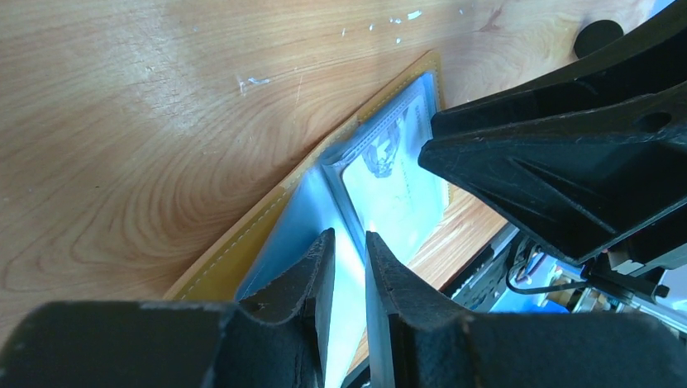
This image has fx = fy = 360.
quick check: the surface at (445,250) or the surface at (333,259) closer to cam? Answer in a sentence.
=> Of the surface at (333,259) and the surface at (445,250), the one nearer the lens is the surface at (333,259).
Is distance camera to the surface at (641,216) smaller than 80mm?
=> nope
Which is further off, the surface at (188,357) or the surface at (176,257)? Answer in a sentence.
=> Between the surface at (176,257) and the surface at (188,357), the one that lies farther from the camera is the surface at (176,257).
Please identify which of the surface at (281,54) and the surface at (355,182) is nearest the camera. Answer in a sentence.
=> Measured from the camera, the closer of the surface at (281,54) and the surface at (355,182) is the surface at (281,54).
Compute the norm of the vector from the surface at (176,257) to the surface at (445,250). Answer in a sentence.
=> Measured point to point, the surface at (176,257) and the surface at (445,250) are 210mm apart.
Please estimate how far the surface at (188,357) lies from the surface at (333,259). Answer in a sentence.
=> The surface at (188,357) and the surface at (333,259) sit about 95mm from each other.
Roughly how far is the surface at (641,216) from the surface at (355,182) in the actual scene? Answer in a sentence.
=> In the real scene, the surface at (641,216) and the surface at (355,182) are separated by 102mm, point to point.
